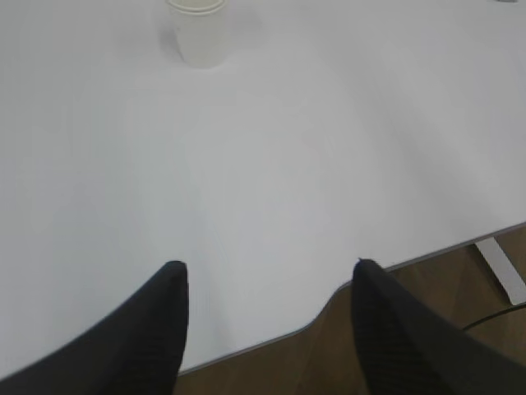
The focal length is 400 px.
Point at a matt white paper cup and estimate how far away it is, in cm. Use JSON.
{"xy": [200, 20], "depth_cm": 42.0}
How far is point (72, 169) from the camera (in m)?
0.40
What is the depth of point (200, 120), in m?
0.44
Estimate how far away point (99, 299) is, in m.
0.34
